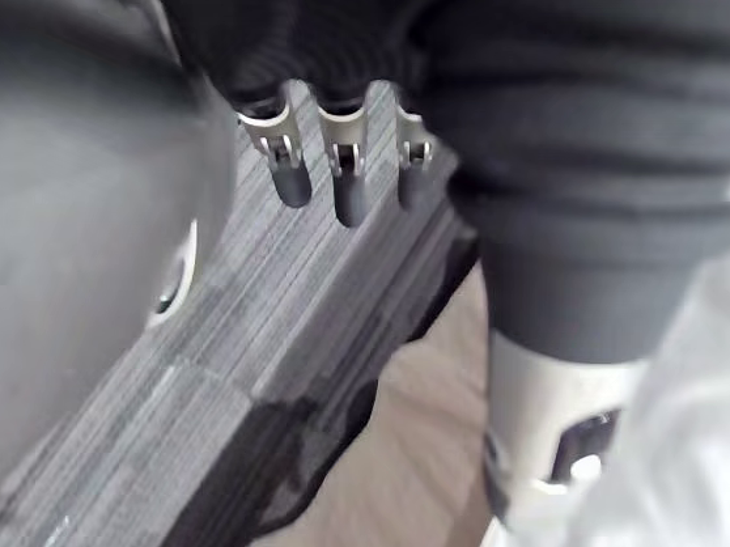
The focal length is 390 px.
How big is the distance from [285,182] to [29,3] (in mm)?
86

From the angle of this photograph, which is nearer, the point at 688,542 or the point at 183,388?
the point at 688,542

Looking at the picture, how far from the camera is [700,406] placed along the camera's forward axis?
8.49 inches

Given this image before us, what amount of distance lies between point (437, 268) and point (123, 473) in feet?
1.842

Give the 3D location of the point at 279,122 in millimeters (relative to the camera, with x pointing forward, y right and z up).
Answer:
(129, -27, 48)

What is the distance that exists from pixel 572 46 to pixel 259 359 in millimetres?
608

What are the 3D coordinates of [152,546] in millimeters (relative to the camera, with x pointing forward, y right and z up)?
(564, -295, -380)

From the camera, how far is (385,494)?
1.224 feet

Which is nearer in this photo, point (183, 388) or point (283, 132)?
point (283, 132)

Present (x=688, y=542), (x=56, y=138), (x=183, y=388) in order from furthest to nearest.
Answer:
(x=183, y=388) > (x=688, y=542) > (x=56, y=138)

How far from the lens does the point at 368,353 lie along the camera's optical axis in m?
0.679

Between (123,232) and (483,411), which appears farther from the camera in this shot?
(483,411)

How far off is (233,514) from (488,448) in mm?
661

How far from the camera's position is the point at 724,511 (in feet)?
0.620

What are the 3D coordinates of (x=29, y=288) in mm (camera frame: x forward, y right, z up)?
(117, -95, -4)

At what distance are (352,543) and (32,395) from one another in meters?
0.323

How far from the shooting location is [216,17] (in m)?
0.075

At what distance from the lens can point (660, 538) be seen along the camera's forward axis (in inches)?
7.84

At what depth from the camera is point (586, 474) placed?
0.216ft

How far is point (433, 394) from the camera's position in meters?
0.399

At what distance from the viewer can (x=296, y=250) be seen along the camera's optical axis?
61.4 centimetres

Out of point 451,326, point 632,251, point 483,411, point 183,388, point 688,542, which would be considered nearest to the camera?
point 632,251

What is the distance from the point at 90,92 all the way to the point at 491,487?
14.4 cm
